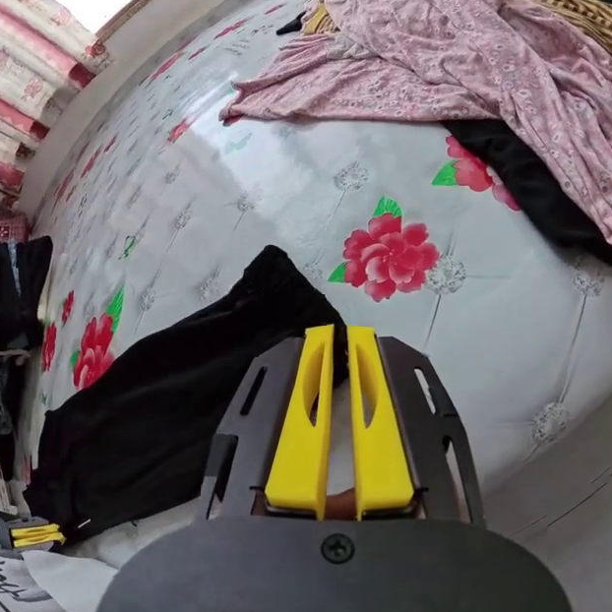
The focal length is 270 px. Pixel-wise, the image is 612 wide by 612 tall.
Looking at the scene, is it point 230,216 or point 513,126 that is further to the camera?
point 230,216

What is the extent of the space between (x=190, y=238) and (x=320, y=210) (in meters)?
0.17

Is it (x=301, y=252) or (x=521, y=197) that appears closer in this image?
(x=521, y=197)

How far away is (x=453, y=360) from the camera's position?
16.8 cm

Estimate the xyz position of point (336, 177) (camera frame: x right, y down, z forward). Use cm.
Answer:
(2.8, -12.7, 25.8)

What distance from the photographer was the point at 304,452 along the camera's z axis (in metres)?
0.07

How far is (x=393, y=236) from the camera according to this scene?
215 millimetres

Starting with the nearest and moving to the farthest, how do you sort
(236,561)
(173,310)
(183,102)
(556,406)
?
(236,561)
(556,406)
(173,310)
(183,102)

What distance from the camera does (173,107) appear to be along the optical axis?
547 millimetres

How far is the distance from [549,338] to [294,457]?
0.19 metres

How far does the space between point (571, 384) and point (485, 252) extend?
0.378 feet

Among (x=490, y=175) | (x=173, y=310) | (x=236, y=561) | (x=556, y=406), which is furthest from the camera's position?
(x=173, y=310)

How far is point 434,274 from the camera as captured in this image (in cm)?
19.2

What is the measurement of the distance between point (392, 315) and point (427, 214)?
91 mm

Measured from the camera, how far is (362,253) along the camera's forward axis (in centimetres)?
22.3

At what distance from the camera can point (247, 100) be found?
37.3cm

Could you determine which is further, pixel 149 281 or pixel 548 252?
pixel 149 281

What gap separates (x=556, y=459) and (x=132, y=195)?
2.291 ft

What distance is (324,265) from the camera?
0.769 ft

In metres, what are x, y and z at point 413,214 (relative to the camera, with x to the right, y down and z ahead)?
(0.088, -0.077, 0.213)

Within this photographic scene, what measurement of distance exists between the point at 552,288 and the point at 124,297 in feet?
1.62

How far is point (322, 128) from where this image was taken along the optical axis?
290mm

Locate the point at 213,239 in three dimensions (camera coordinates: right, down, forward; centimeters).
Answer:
(-10.6, -7.7, 30.4)
